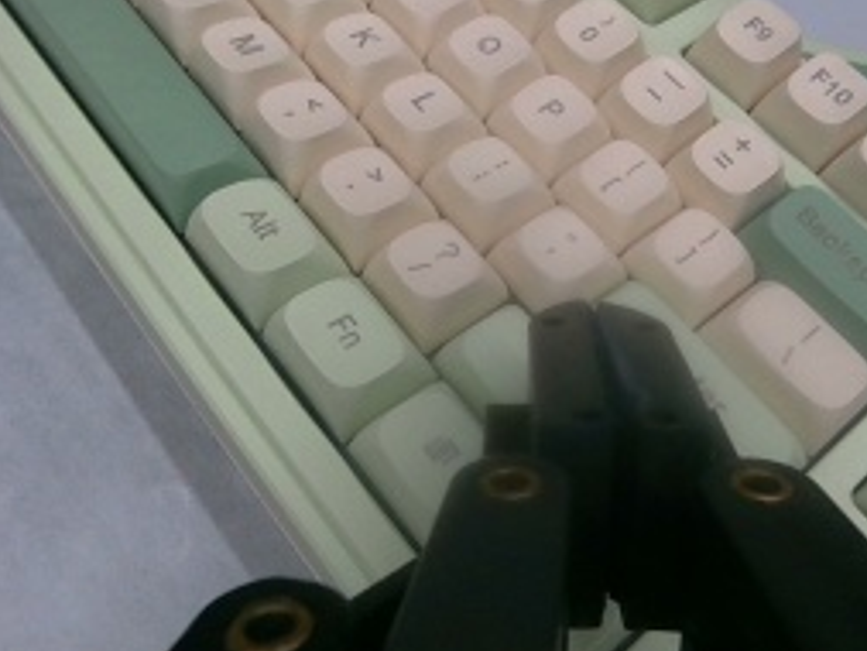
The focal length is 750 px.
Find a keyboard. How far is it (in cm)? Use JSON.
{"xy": [382, 138], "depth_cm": 13.3}
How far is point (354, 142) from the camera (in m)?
0.129
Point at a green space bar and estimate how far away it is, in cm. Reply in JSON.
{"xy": [186, 155], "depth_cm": 12.2}
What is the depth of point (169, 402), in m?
0.130
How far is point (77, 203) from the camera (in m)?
0.125
